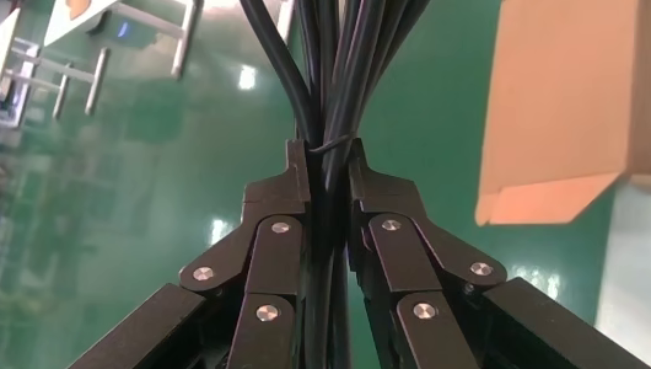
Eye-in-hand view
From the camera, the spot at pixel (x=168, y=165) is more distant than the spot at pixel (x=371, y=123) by 0.85 m.
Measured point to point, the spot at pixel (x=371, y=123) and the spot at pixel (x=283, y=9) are 0.70 m apart.
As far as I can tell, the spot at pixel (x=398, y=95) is 1.71 m from the camera.
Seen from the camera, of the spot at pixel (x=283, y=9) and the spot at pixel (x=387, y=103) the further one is the spot at pixel (x=283, y=9).
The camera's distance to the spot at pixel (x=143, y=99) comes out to 2.92 m.
